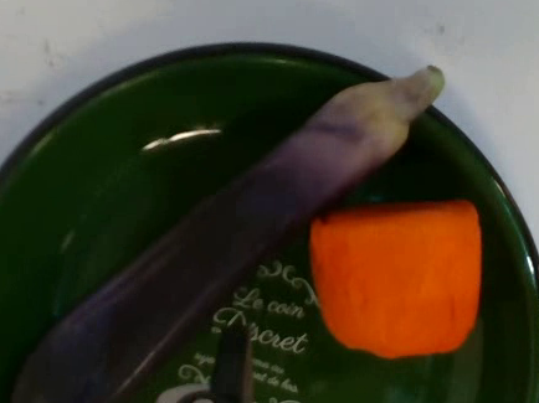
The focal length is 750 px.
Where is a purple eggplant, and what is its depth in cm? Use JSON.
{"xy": [214, 251], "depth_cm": 26.6}
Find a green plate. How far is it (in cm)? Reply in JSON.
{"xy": [29, 238], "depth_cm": 28.8}
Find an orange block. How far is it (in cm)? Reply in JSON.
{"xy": [398, 277], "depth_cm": 25.0}
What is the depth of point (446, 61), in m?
0.312
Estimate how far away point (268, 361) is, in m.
0.305
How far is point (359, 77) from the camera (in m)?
0.283
